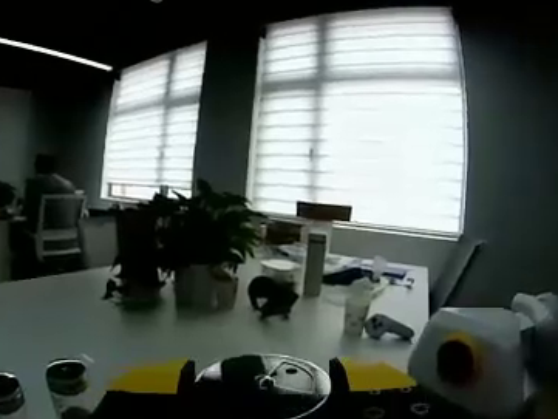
1. Please tell me the depth of pixel (371, 337) as seen from the camera.
Approximately 0.77 m.
2. Please tell me the depth of pixel (6, 342) as seen from the camera.
Approximately 0.46 m.
3. Please tell me the depth of pixel (433, 76) as seen from the camera.
Approximately 2.04 m.
4. Please tell me the depth of pixel (300, 30) as seen from the camera.
Approximately 2.54 m.
5. Please tell me the depth of pixel (167, 93) as seen from the camera.
Approximately 3.29 m.
